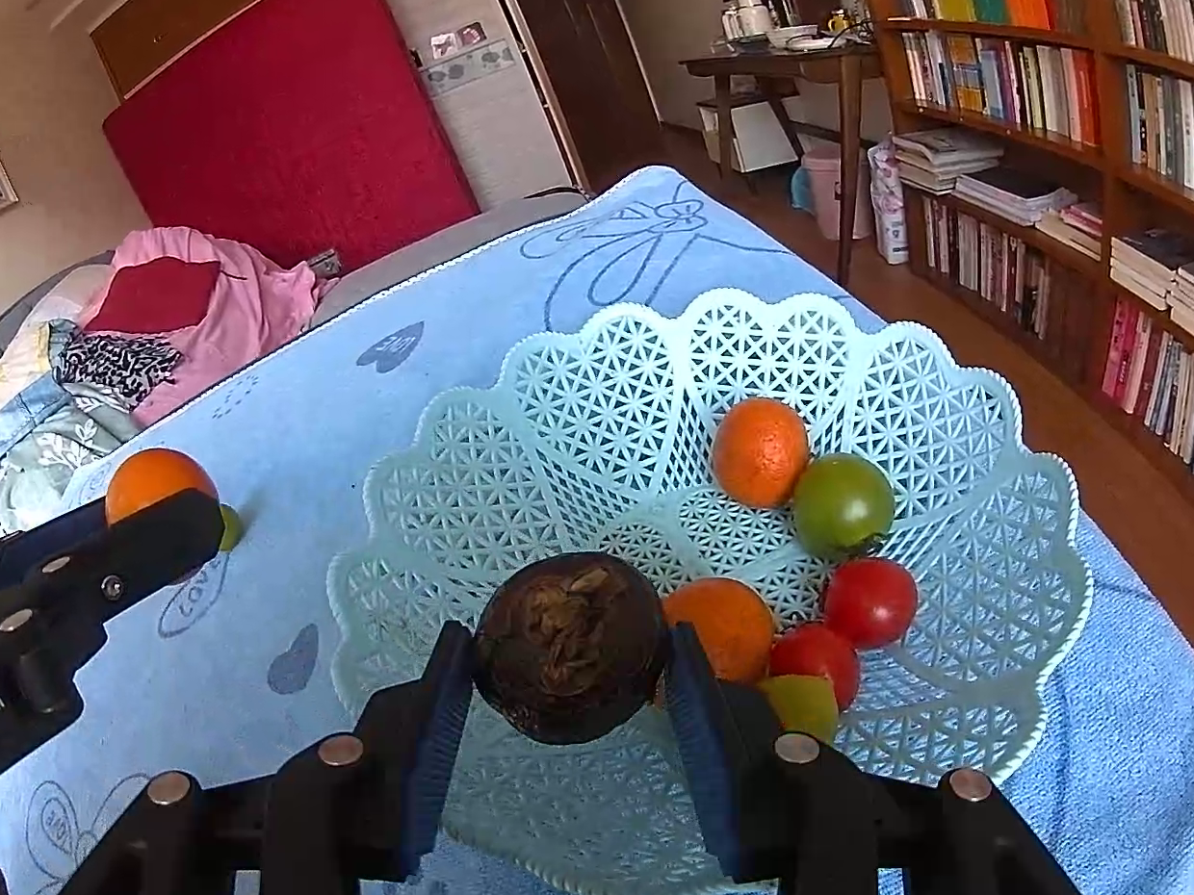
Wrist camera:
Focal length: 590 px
**If a gradient fades the image to black at its top edge, which of the dark brown round fruit @ (x=568, y=652) or the green tomato @ (x=843, y=502) would be dimmed more?**
the green tomato

**In a mirrored copy of the camera image, which side of the dark brown round fruit @ (x=568, y=652) would the green tomato @ (x=843, y=502) appear on: right or left?**
left

**Assuming they are the same real size, which would fill less of this camera's frame, the dark brown round fruit @ (x=568, y=652) or the green tomato @ (x=843, y=502)?**
the green tomato

**Turn the picture a full 360 degrees. Is the green tomato @ (x=843, y=502) now to the left or right of the dark brown round fruit @ (x=568, y=652)?**
right

**Discarding the one that sits higher in the picture, which of the green tomato @ (x=843, y=502) or the dark brown round fruit @ (x=568, y=652) is kept?**
the dark brown round fruit

